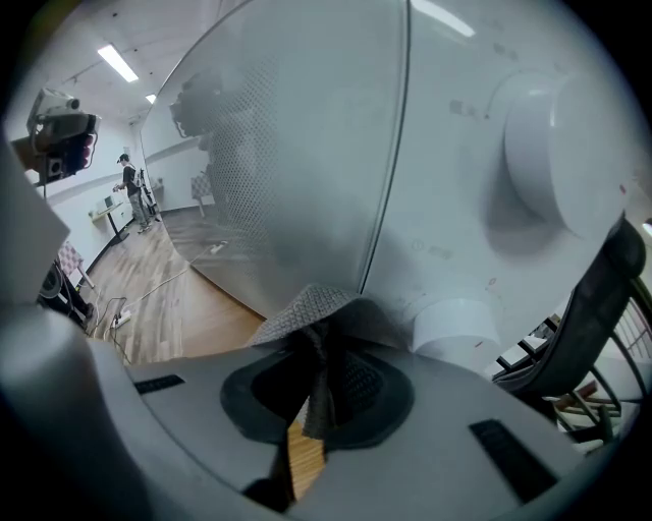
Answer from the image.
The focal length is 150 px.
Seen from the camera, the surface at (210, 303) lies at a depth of 207 millimeters.
